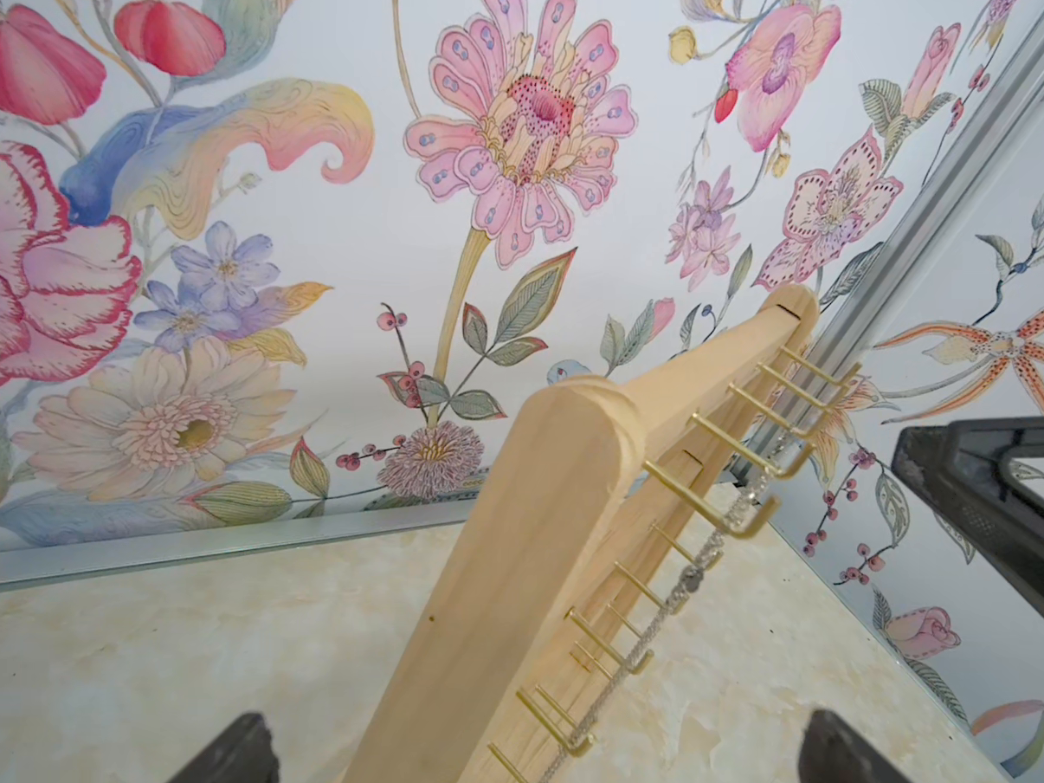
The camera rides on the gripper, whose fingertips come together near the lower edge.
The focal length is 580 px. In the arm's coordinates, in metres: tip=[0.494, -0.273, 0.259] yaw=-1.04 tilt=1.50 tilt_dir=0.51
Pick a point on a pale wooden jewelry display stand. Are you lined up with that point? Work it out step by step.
Pale wooden jewelry display stand: pixel (574, 536)
Going straight down, the gripper lands: below the picture
Offset right in the picture ≈ 0.001 m
Offset up in the picture ≈ 0.033 m
Picture right, in the arm's axes = (cos(yaw), sin(yaw)) = (cos(-1.04), sin(-1.04)) = (0.506, -0.862)
Picture up, in the arm's axes = (-sin(yaw), cos(yaw)) = (0.862, 0.506)
Move = offset right × picture right + offset up × picture up = 0.001 × (0.506, -0.862) + 0.033 × (0.862, 0.506) = (0.029, 0.016) m
Target = tip + move = (0.494, -0.273) + (0.029, 0.016) = (0.523, -0.257) m
Length of the move = √(0.029² + 0.016²) = 0.033 m
Lined up (within 0.02 m)? 0.033 ≥ 0.02, so no
